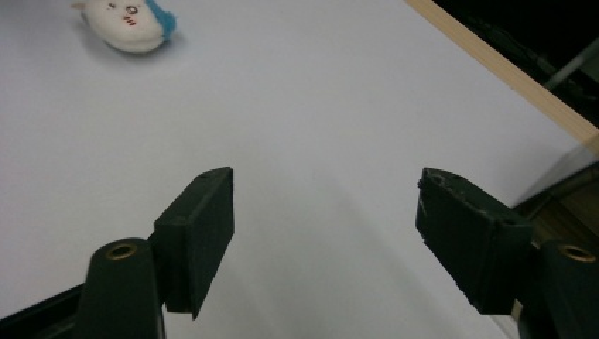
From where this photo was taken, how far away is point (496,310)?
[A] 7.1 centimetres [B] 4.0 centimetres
A
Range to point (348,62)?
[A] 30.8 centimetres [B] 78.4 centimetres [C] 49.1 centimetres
A
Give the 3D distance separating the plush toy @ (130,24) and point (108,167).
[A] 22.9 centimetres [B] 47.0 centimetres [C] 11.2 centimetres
C
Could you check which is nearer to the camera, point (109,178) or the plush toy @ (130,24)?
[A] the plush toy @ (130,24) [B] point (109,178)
B
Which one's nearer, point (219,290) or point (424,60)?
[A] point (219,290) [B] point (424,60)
A
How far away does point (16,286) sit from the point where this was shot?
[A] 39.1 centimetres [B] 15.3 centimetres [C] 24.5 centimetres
B
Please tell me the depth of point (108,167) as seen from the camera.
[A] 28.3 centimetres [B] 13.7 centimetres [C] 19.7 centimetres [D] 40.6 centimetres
C
